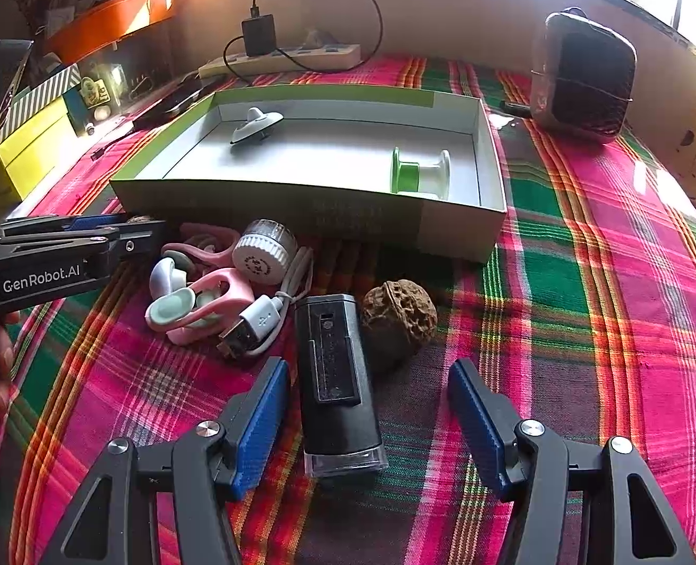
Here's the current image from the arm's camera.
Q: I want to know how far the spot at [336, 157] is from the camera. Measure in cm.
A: The camera is 21.8 centimetres from the spot at [336, 157].
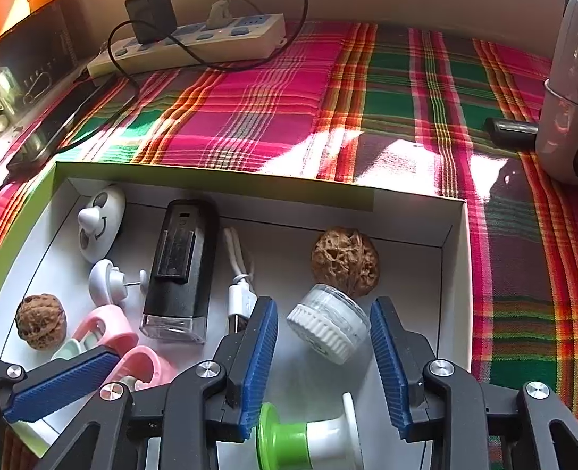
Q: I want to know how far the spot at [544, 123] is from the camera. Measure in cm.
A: The camera is 14.3 centimetres from the spot at [544, 123].
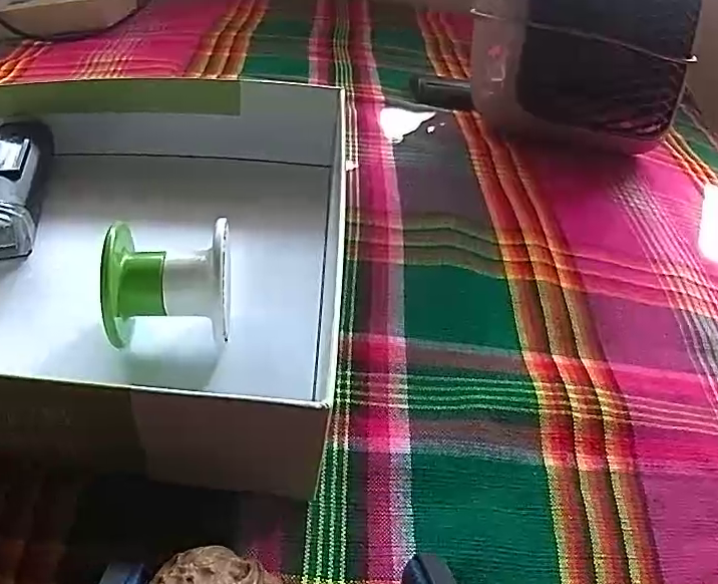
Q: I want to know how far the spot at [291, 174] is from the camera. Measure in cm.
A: The camera is 23.2 centimetres from the spot at [291, 174].
